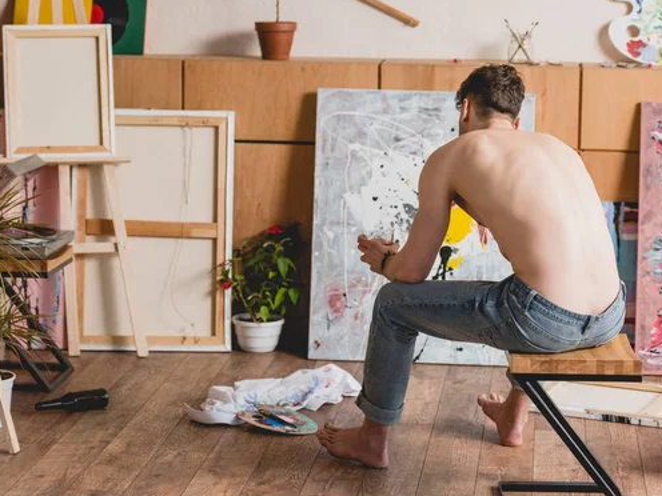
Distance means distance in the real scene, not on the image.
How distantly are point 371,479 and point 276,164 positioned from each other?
1.76m

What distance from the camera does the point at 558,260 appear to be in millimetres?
2910

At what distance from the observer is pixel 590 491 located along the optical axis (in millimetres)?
3198

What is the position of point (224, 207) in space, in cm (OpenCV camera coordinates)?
(-42, -16, 464)

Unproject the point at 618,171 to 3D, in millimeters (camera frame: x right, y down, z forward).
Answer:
(1119, -299, 4553)

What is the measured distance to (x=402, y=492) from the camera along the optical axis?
3.22 m

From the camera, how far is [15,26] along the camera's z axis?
442 cm

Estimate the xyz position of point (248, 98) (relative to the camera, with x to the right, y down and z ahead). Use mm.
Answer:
(-330, -604, 4694)

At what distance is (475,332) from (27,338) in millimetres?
1586

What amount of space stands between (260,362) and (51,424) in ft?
3.38

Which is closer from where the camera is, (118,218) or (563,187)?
(563,187)

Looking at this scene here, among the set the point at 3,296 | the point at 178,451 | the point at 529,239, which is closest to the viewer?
the point at 529,239

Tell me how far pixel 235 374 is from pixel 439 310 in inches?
57.4

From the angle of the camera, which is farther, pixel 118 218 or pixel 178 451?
pixel 118 218

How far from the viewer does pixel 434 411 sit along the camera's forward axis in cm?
395

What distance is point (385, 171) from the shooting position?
4570mm

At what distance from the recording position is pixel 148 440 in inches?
142

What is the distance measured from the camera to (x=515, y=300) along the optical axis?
2.96 m

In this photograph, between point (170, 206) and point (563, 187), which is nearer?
point (563, 187)

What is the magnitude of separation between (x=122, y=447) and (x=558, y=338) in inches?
54.8

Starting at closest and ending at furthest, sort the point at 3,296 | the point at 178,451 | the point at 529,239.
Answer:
the point at 529,239 < the point at 178,451 < the point at 3,296

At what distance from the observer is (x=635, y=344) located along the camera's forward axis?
4.47 metres

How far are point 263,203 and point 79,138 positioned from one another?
784mm
